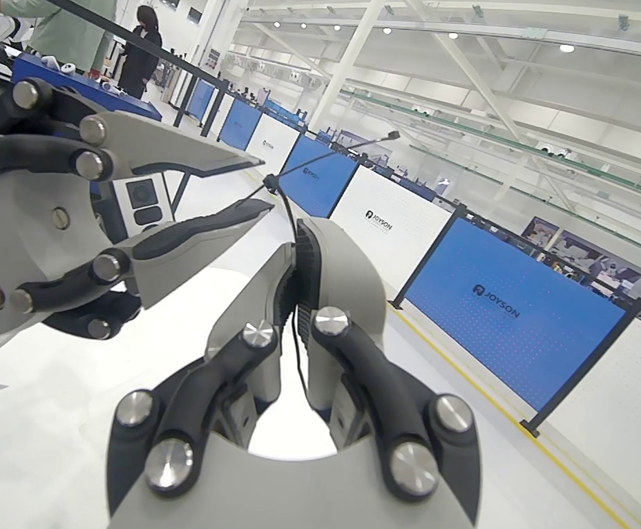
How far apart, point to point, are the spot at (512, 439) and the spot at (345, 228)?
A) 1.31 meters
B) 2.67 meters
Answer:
B
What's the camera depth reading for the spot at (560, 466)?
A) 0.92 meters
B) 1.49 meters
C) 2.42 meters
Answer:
C
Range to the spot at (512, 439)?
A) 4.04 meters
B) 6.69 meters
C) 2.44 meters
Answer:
C
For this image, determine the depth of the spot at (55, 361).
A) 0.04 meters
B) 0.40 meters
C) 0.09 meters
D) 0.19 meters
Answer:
B
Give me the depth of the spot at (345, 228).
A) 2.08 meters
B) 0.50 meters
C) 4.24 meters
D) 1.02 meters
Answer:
C
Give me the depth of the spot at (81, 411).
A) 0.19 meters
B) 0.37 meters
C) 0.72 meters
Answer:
B
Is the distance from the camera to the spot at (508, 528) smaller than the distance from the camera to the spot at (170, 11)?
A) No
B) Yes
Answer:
B
